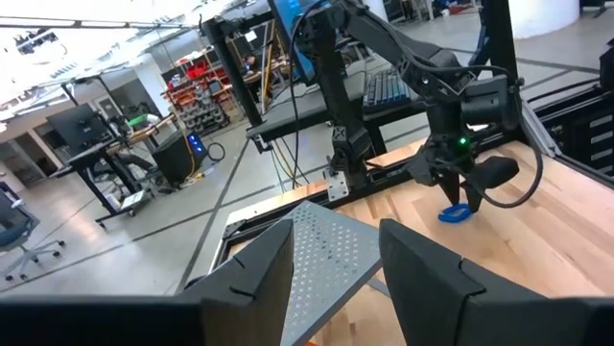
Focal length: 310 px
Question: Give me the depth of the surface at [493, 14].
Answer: 0.581 metres

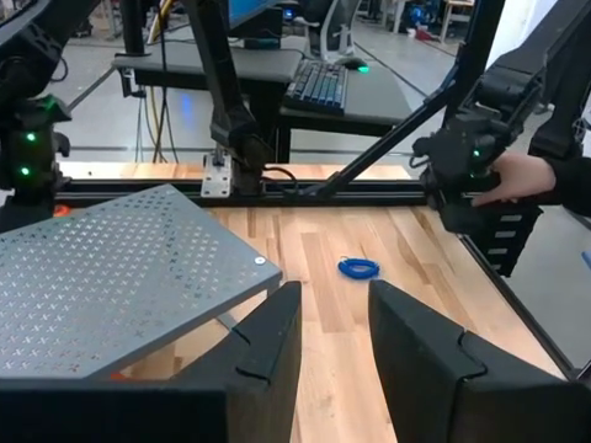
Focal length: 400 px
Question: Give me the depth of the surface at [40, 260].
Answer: 0.359 metres

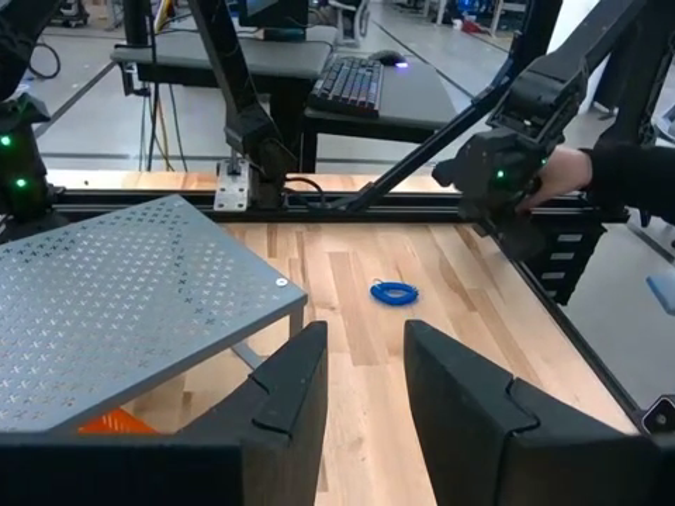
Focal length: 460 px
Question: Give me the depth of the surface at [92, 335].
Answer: 0.309 metres

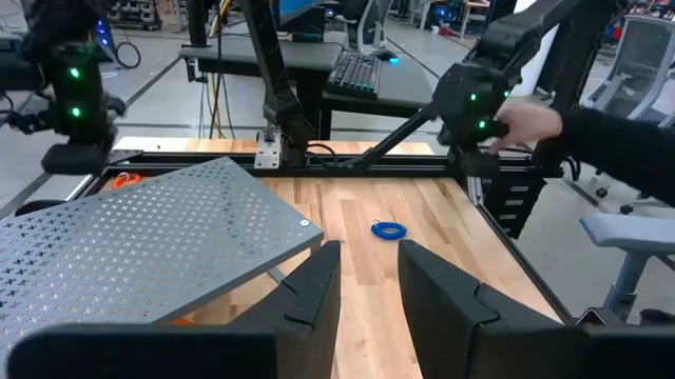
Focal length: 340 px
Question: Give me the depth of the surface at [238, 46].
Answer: 1.052 metres

